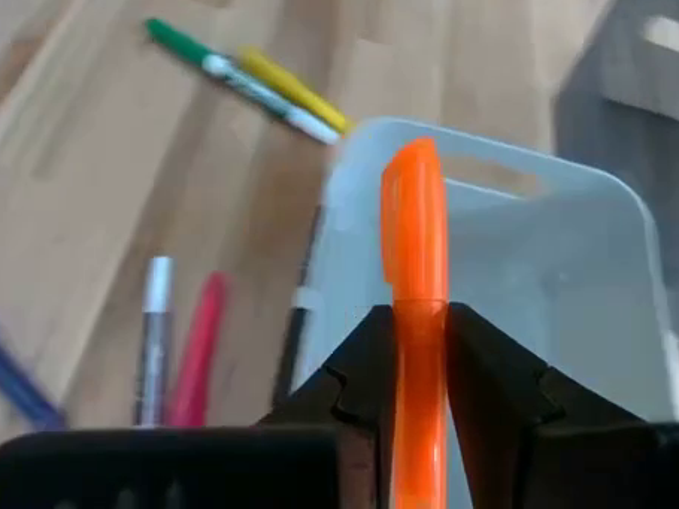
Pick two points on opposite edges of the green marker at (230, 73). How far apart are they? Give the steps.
True size ~ 13.6 cm
Edges: (146, 22), (337, 139)
Size in the image = sqrt((337 - 146)**2 + (139 - 22)**2) = 224 px
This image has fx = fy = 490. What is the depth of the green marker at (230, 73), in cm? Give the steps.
Distance from the camera = focal length * true size / size in the image = 490 * 13.6 / 224 = 29.8 cm
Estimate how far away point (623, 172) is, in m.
0.332
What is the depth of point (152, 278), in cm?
22.4
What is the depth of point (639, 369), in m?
0.207
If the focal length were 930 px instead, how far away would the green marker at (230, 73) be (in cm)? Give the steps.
Distance from the camera = focal length * true size / size in the image = 930 * 13.6 / 224 = 56.5 cm
